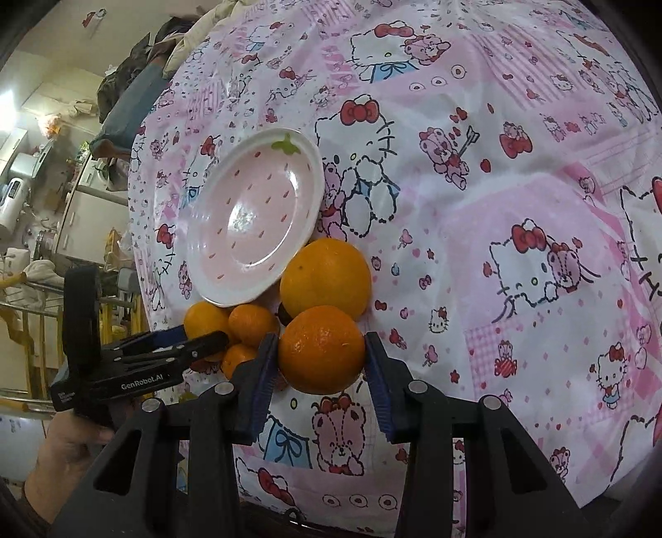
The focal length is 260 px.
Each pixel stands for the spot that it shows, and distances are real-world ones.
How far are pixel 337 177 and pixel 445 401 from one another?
19.5 centimetres

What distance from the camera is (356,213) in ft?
0.634

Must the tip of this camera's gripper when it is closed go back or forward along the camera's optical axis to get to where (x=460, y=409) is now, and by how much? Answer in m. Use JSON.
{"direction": "back", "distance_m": 0.065}

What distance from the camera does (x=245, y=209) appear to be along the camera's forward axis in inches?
11.06

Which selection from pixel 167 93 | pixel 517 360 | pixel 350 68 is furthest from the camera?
pixel 167 93

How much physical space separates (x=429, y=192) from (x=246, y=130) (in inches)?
10.23

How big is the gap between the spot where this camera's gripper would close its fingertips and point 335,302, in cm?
3.4

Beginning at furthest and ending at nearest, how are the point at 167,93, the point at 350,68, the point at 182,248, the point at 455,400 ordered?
the point at 167,93, the point at 182,248, the point at 350,68, the point at 455,400

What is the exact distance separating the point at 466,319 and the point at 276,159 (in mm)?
246

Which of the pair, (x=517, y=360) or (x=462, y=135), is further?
(x=462, y=135)

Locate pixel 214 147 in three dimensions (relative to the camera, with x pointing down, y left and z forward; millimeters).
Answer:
(-201, 168, 340)

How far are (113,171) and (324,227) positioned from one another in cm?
89.7

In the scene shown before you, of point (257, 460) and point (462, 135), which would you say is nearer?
point (462, 135)

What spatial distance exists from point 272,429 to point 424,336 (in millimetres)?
150

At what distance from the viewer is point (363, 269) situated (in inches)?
6.44

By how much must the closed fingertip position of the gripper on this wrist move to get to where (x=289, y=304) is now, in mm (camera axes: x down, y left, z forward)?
(-17, 23, 40)

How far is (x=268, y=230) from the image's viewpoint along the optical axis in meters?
0.254

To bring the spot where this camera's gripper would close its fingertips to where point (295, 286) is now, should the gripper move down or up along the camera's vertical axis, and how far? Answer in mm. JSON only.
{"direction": "up", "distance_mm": 30}

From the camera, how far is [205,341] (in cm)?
20.1

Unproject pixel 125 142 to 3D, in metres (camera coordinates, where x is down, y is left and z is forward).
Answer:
(-0.307, 0.453, 0.399)

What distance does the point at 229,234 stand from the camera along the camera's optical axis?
28.7 centimetres

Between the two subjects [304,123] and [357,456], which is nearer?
[357,456]

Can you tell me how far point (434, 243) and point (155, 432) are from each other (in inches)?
6.86

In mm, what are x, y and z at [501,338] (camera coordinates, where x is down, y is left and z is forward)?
(35, -102, 115)

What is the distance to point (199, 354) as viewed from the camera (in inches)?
7.57

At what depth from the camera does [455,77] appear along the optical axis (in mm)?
147

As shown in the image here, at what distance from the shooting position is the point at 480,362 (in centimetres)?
11.7
